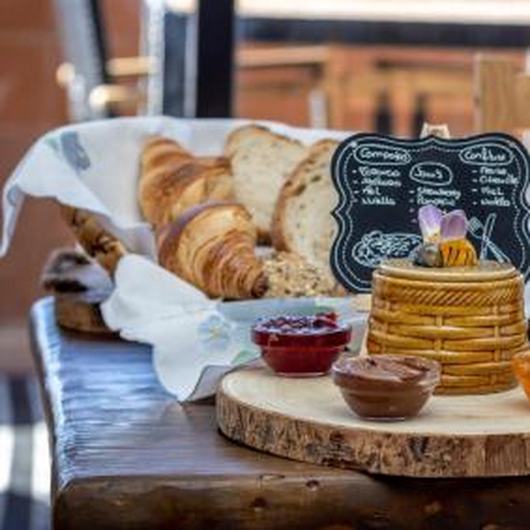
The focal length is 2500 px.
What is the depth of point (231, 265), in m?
1.777
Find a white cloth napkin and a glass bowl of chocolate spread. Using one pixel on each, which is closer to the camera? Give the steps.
White cloth napkin: at (178, 302), depth ≈ 175.4 cm
Glass bowl of chocolate spread: at (386, 384), depth ≈ 147.1 cm
Comparison: 147.1 < 175.4
Closer to the camera: glass bowl of chocolate spread
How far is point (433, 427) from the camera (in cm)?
147.9
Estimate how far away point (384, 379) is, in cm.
147.3
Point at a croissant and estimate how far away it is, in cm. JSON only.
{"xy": [214, 251], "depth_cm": 178.9}
